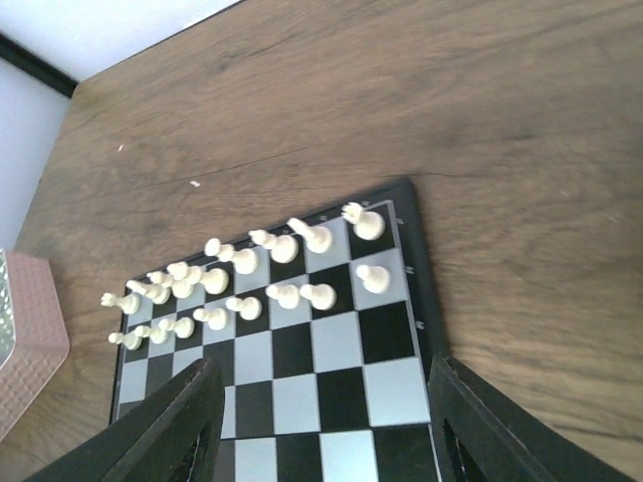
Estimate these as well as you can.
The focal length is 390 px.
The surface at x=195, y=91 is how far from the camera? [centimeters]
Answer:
45.0 centimetres
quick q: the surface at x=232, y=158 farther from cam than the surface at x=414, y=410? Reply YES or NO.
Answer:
YES
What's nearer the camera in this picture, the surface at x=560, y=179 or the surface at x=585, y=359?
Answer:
the surface at x=585, y=359
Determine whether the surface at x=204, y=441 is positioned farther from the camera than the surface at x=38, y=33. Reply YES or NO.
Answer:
NO
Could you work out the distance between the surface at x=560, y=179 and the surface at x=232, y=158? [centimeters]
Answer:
27.1 centimetres
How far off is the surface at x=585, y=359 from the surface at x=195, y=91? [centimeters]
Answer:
44.2 centimetres
